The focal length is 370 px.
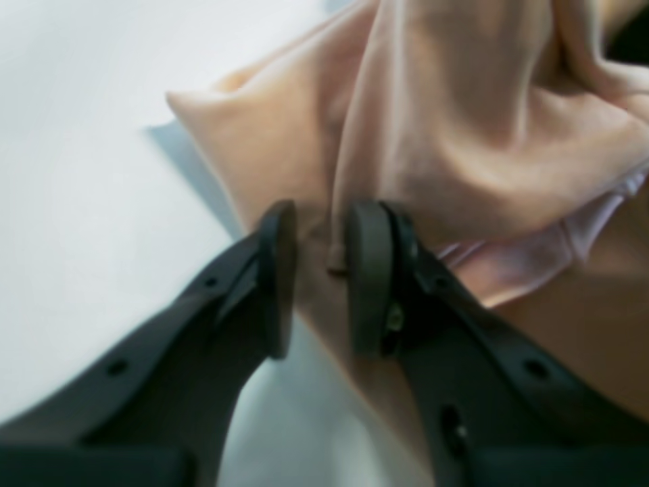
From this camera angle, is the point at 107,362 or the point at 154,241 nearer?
the point at 107,362

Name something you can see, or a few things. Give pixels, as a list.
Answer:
- T-shirt (466, 136)

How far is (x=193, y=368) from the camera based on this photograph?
2.72 inches

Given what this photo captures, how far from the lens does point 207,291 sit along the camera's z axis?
81 mm

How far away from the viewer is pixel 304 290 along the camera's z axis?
0.12 meters

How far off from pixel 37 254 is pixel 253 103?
0.270ft

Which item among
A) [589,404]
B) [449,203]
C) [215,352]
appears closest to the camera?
[589,404]

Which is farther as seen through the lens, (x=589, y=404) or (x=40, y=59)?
(x=40, y=59)

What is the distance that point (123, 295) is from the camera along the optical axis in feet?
0.37

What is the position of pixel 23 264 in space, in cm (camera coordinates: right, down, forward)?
(-9.2, 0.7, 11.3)

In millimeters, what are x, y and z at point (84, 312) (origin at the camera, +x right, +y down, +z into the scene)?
(-72, 21, 111)

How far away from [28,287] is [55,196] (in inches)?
1.15

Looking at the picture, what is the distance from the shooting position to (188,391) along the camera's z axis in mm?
68

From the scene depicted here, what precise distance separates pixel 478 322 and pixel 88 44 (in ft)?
0.51

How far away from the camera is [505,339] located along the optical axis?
67 millimetres

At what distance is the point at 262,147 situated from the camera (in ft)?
0.40

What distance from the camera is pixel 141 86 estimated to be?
13.0 cm

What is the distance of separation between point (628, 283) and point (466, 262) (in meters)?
0.06
